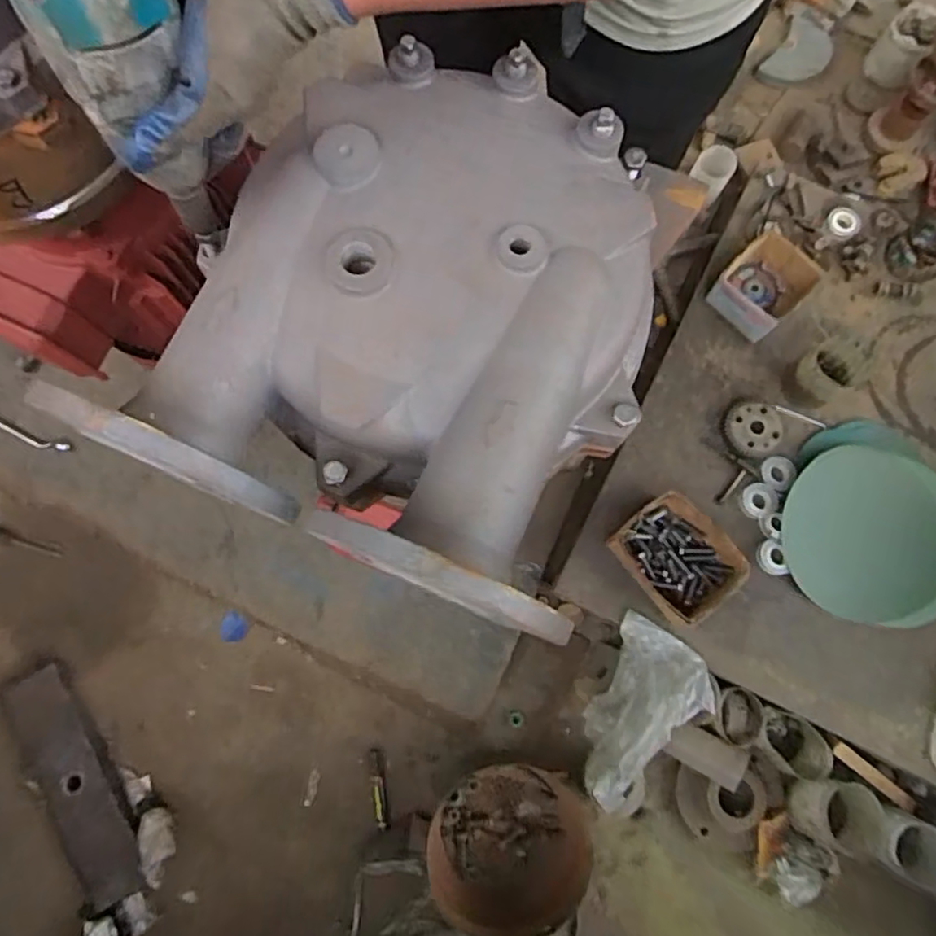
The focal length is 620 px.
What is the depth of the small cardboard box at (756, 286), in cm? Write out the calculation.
Endpoints: (725, 321), (799, 248)
Actual size ≈ 18.9 cm
Apparent size = √((799 − 725)² + (321 − 248)²) = 104 px
Distance from the camera = focal length × actual size ÷ apparent size = 620 × 18.9 ÷ 104 = 112.7 cm
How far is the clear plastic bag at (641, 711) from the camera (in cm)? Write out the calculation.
Endpoints: (678, 639), (606, 813)
Actual size ≈ 31.4 cm
Apparent size = √((678 − 606)² + (813 − 639)²) = 188 px
Distance from the camera = focal length × actual size ÷ apparent size = 620 × 31.4 ÷ 188 = 103.6 cm
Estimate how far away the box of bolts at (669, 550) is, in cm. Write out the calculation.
Endpoints: (637, 510), (719, 605)
Actual size ≈ 20.4 cm
Apparent size = √((719 − 637)² + (605 − 510)²) = 125 px
Distance from the camera = focal length × actual size ÷ apparent size = 620 × 20.4 ÷ 125 = 101.2 cm
